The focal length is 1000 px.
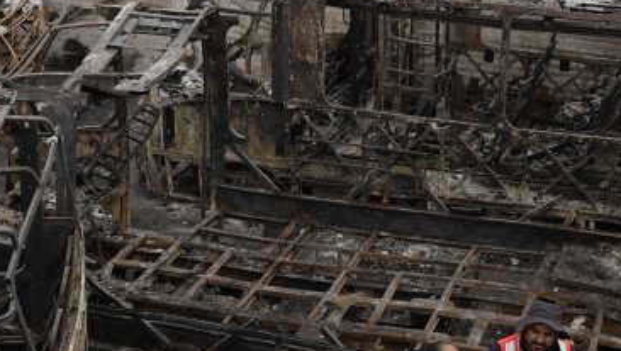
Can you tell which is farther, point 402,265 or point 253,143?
point 253,143

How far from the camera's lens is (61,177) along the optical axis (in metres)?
7.42

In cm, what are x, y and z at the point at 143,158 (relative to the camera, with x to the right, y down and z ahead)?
(-214, -22, 1272)

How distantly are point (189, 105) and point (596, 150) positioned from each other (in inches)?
192

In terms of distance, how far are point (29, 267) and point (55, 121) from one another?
3.70 ft

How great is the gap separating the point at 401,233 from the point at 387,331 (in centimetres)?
250

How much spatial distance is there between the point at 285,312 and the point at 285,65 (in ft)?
10.6

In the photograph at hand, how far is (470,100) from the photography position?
1526 cm

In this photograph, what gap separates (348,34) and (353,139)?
6.10ft

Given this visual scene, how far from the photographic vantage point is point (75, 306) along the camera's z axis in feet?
20.8

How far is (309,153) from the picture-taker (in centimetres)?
1169

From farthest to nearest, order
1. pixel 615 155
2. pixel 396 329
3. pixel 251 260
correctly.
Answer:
1. pixel 615 155
2. pixel 251 260
3. pixel 396 329

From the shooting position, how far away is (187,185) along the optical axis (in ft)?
42.8

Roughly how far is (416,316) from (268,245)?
6.30ft

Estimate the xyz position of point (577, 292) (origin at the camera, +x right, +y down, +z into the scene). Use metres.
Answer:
(2.38, 1.04, 8.87)

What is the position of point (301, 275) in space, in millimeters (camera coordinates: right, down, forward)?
(-90, 952, 9471)

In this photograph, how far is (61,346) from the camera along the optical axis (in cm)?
594

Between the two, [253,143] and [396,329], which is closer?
[396,329]

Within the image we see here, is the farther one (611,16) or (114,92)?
(611,16)

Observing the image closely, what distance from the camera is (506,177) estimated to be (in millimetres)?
11512

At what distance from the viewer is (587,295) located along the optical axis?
878cm

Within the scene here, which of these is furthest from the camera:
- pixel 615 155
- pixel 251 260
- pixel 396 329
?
pixel 615 155

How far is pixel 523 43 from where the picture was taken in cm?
1633
